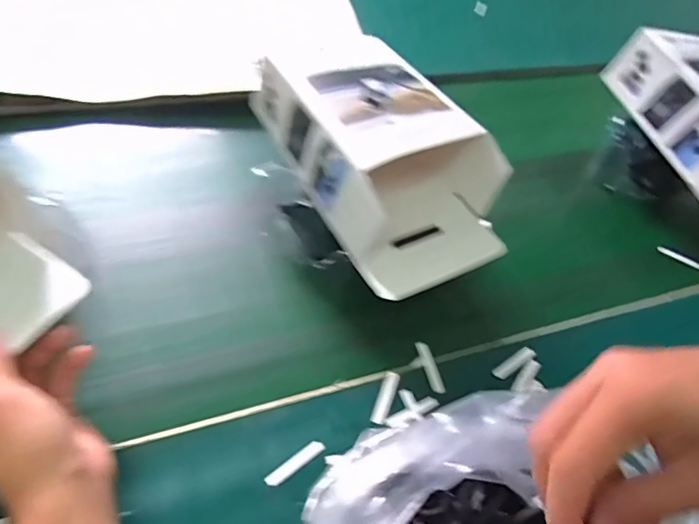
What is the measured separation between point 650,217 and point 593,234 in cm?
10.1

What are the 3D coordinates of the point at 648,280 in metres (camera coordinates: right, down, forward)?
(0.378, 0.024, 0.630)

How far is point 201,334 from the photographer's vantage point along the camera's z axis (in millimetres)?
468

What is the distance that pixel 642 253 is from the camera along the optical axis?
24.13 inches

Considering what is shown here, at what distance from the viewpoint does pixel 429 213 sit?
460 millimetres

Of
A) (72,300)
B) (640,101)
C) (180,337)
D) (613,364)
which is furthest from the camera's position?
(640,101)

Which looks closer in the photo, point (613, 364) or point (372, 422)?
point (613, 364)

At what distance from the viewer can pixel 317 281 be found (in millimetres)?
488

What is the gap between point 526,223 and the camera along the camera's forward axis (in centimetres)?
83.2

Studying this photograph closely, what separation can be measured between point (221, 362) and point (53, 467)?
0.633 ft

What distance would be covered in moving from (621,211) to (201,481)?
558 mm

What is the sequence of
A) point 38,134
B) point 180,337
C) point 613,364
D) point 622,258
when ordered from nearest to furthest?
point 613,364
point 180,337
point 38,134
point 622,258

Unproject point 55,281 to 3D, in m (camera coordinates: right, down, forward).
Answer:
(-0.201, 0.013, 0.350)

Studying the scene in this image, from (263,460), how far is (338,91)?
309 mm

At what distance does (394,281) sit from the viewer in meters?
0.410

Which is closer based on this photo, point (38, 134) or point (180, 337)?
point (180, 337)

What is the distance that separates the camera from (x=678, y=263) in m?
0.583

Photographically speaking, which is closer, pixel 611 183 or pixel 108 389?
pixel 108 389

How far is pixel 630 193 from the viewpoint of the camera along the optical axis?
0.601 meters

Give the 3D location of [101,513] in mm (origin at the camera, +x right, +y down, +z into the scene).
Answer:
(-143, 146, 295)

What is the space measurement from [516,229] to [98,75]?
0.655 m

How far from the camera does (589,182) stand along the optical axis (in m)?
0.670

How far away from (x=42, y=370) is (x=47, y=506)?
9.9 cm
